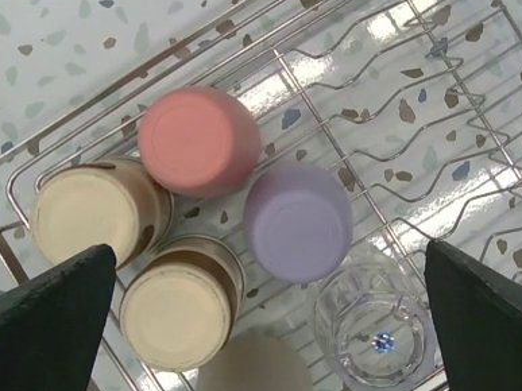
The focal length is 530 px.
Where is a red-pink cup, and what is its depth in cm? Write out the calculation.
Position in the image: (200, 139)
Edge pixels: (198, 86), (198, 196)
Size in the image = 196 - 86 = 110 px
Actual size ≈ 6.0 cm
Depth = focal length × actual size / size in the image = 530 × 6.0 / 110 = 28.9 cm
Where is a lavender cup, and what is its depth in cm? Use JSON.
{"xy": [298, 223], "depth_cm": 28.7}
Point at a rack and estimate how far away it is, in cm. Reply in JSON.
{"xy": [428, 61], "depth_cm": 42.9}
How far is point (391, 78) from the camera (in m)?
0.427
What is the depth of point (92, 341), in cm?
12.9
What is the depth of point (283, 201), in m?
0.287
